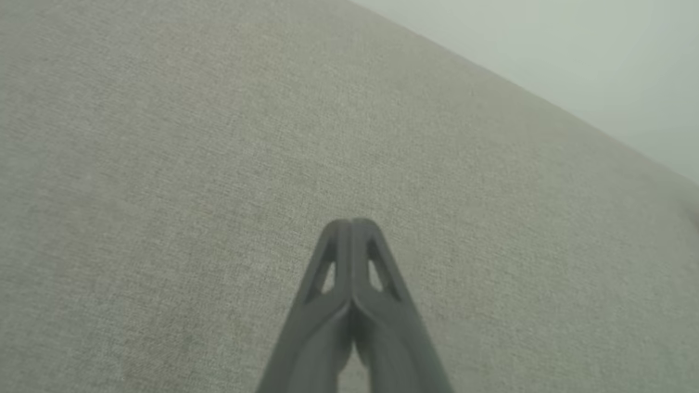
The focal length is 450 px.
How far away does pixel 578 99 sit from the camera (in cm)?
70.5

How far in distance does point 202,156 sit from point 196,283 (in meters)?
0.072

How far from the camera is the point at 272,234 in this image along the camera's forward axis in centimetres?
22.7

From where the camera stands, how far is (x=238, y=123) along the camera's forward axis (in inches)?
10.35

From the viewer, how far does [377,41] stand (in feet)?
1.348

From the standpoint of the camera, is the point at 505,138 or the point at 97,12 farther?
the point at 505,138

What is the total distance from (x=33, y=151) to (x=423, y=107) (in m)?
0.261

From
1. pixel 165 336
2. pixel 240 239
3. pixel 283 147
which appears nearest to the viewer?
pixel 165 336

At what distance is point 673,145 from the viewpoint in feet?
2.398

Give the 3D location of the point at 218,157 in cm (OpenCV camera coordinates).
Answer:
(-6.9, -2.1, 24.1)

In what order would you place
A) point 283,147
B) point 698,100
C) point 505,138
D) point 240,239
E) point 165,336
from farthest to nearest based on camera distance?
point 698,100
point 505,138
point 283,147
point 240,239
point 165,336

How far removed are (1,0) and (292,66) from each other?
17.3cm

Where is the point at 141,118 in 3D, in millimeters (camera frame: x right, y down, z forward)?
(-108, -41, 237)

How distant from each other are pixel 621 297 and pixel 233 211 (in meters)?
0.271

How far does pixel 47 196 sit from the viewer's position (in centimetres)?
19.3

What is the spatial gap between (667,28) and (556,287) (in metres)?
0.542

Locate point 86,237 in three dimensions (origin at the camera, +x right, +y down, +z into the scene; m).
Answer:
(-0.109, 0.017, 0.189)

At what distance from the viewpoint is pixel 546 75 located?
2.259ft

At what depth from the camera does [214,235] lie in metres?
0.213

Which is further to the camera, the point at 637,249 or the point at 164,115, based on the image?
the point at 637,249

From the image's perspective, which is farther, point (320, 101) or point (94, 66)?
point (320, 101)

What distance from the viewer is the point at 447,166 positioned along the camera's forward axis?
32.1 centimetres

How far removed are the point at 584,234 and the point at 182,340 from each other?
0.963 feet
